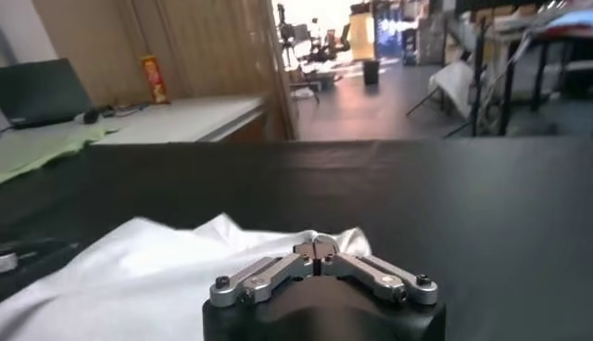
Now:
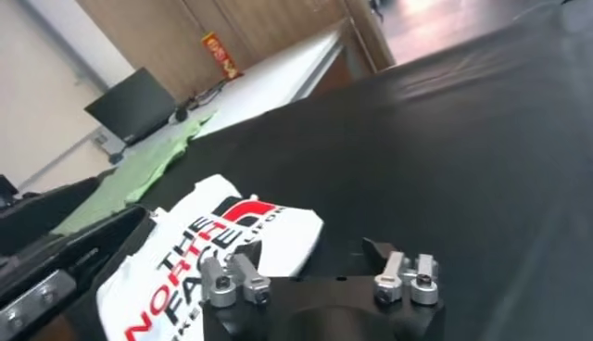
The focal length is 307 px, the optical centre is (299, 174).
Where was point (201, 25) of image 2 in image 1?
[147, 46]
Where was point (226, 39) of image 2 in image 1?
[165, 67]
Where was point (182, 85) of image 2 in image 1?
[106, 91]
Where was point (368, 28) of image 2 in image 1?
[286, 106]
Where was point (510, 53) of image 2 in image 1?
[344, 157]
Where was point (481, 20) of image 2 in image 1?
[387, 132]
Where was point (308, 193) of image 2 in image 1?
[167, 215]
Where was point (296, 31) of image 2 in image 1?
[231, 85]
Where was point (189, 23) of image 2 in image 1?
[135, 39]
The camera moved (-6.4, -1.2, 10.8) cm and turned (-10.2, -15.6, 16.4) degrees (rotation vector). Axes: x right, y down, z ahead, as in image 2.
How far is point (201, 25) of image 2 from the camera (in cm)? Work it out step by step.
In image 1: (147, 46)
Lens distortion: small
Corrected for the turn = (147, 46) rotated by (10.2, 15.6, -16.4) degrees = (197, 32)
Disparity in y = 32 - 25 = 7 px, too small to triangulate
Depth by eye ≈ 148.6 cm
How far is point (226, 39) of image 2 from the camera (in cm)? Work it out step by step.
In image 1: (165, 67)
Lens distortion: small
Corrected for the turn = (165, 67) rotated by (10.2, 15.6, -16.4) degrees = (219, 46)
Disparity in x = 219 - 226 = -7 px, too small to triangulate
Depth by eye ≈ 147.7 cm
